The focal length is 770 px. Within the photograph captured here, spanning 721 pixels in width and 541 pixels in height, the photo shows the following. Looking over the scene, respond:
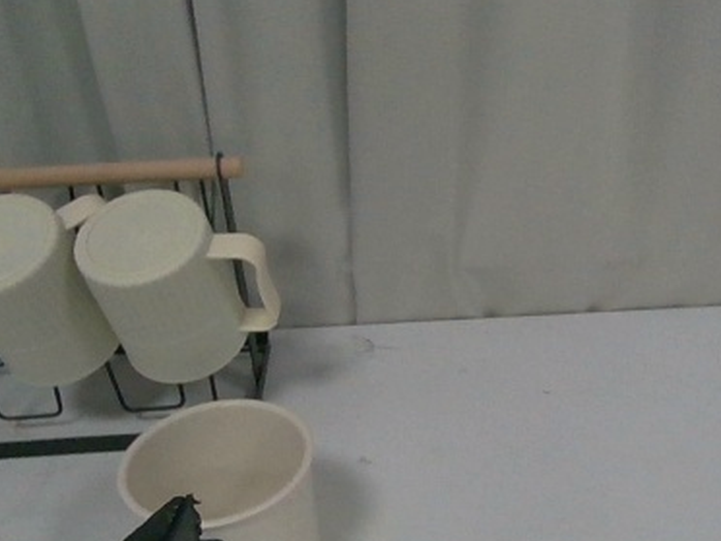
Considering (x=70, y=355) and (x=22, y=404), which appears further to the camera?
(x=22, y=404)

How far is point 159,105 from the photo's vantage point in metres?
0.531

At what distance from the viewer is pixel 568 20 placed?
1.659 ft

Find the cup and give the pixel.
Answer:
[231,503]

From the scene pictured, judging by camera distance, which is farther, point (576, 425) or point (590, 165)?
point (590, 165)

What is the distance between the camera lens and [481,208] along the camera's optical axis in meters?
0.579

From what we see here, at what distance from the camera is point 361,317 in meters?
0.644

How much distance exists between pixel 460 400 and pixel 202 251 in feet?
0.721

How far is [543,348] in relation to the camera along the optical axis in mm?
602

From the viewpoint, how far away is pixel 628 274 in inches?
24.31

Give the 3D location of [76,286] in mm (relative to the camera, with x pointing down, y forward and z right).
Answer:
(10, 457, -163)

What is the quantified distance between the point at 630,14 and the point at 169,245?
0.327m

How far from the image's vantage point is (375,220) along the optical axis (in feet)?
1.911

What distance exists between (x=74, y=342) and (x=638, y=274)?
425mm

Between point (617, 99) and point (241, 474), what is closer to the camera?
point (241, 474)

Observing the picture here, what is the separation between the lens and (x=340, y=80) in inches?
20.85

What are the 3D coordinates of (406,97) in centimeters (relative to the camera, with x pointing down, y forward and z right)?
(-11.5, 52.7, 3.1)

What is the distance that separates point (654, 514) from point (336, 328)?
30.4 centimetres
